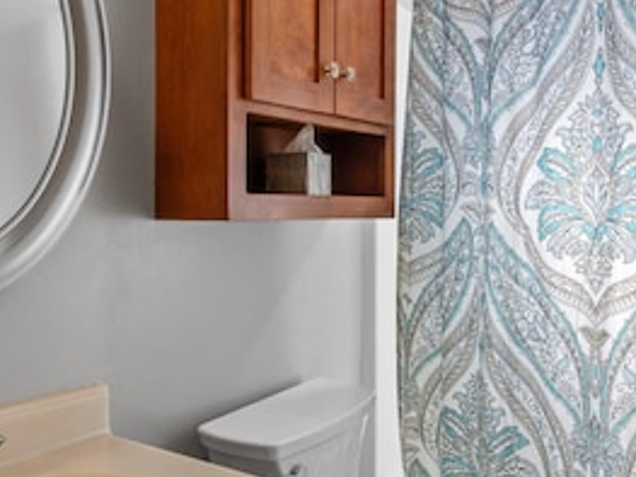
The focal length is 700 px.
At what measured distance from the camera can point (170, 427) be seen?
1408 millimetres

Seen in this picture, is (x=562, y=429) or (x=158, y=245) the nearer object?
(x=158, y=245)

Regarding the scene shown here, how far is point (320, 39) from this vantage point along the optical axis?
1445 mm

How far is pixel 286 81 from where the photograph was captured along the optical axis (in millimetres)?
1348

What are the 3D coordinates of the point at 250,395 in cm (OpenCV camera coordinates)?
(-15, 35, 161)

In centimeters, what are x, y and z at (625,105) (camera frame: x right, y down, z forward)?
(71, -31, 160)

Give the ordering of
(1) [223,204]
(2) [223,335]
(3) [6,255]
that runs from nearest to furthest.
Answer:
(3) [6,255] < (1) [223,204] < (2) [223,335]

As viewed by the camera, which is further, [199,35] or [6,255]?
[199,35]

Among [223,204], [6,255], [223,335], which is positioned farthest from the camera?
[223,335]

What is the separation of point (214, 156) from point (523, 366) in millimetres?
975

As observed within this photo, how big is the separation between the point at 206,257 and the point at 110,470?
0.52 metres

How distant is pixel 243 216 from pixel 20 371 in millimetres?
446

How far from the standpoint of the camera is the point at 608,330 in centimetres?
164

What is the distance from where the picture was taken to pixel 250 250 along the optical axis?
1.60 meters

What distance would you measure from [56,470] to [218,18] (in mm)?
789

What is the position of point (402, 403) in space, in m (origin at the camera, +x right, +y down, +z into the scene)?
(0.24, 0.45, 1.94)

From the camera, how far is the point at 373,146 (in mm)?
1724

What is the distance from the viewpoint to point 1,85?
1080 mm

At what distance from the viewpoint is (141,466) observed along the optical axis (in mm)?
1086

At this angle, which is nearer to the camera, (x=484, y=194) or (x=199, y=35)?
(x=199, y=35)

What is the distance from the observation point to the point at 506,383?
5.81 ft

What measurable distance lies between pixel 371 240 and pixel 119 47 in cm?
100

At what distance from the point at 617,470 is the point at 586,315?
0.36 metres
